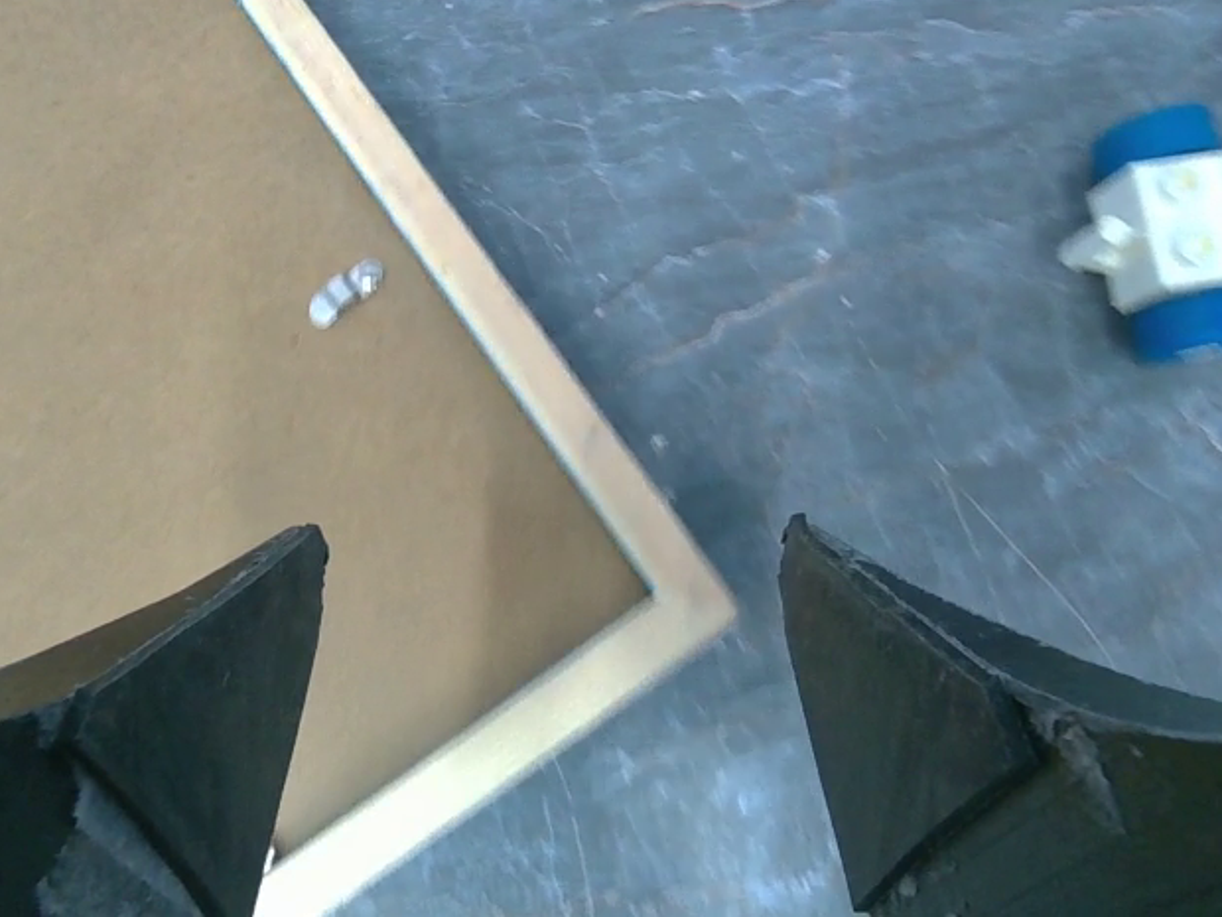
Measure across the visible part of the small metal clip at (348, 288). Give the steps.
True span ≈ 2.4 cm
Edges: (309, 318), (380, 265)
Span in the image = sqrt((380 - 309)^2 + (318 - 265)^2) = 89 px
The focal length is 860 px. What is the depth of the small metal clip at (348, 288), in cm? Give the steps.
Depth = focal length * true span / span in the image = 860 * 2.4 / 89 = 23.2 cm
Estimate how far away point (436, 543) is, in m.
0.220
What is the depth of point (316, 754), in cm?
21.2
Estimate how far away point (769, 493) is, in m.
0.225
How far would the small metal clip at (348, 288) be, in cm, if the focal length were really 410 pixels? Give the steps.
Depth = focal length * true span / span in the image = 410 * 2.4 / 89 = 11.1 cm
